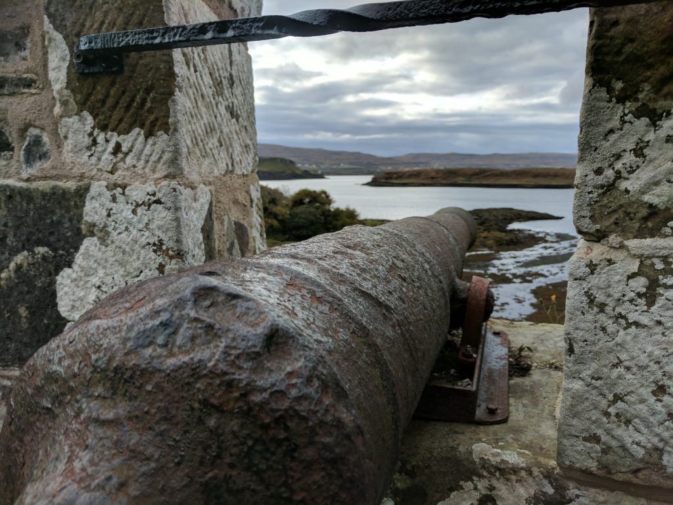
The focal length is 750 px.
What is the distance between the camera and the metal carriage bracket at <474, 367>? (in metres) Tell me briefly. The depth of the metal carriage bracket at <474, 367> is 1.491m.
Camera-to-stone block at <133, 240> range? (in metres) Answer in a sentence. Seen from the camera, the stone block at <133, 240> lies at a depth of 1.427m.
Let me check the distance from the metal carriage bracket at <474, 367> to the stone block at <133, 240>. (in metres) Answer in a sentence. The straight-line distance between the metal carriage bracket at <474, 367> and the stone block at <133, 240> is 0.708m.
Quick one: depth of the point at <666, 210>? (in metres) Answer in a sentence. From where the picture was taken, the point at <666, 210> is about 1.207m away.
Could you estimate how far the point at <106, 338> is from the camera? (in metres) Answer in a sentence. From where the picture was taken, the point at <106, 338> is about 1.054m away.
